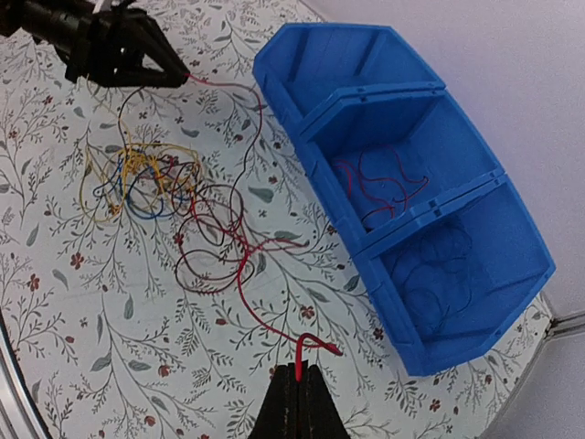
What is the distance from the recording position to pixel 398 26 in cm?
49.8

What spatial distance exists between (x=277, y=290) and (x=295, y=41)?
0.333 meters

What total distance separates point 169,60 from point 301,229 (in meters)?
0.236

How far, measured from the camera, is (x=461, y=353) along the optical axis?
0.253m

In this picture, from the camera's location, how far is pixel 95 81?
23.1 cm

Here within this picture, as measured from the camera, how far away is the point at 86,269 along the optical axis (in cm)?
28.6

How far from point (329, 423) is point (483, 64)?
546 millimetres

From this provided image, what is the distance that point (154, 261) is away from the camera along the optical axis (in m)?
0.312

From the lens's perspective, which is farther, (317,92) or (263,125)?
(317,92)

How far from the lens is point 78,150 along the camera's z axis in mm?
338

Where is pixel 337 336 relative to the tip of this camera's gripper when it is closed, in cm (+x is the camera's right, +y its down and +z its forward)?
(4.7, 7.9, 23.3)

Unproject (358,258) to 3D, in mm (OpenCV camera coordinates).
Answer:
(70, 44, 331)

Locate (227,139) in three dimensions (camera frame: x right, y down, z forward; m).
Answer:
(-0.089, -0.103, 0.400)

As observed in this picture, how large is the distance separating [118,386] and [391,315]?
0.961 ft

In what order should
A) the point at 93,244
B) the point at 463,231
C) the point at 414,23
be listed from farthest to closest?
the point at 414,23, the point at 463,231, the point at 93,244

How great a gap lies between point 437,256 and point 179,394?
362 millimetres

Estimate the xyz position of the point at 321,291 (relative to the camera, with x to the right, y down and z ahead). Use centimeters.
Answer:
(3.1, 8.3, 34.5)

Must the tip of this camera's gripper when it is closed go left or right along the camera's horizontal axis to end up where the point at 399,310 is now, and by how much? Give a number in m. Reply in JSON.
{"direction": "right", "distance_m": 0.107}

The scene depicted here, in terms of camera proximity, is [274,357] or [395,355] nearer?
[274,357]

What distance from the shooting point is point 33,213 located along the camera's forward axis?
28.9 centimetres

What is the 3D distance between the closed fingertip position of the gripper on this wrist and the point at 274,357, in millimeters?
229

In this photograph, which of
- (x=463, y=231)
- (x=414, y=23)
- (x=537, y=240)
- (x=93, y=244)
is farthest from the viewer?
(x=414, y=23)

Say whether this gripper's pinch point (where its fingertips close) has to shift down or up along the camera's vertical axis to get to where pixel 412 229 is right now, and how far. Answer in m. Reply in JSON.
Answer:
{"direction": "up", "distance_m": 0.041}

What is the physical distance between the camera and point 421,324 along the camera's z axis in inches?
13.92

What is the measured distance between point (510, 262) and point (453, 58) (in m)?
0.351

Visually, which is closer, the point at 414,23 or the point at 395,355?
the point at 395,355

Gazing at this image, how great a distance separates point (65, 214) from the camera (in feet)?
0.990
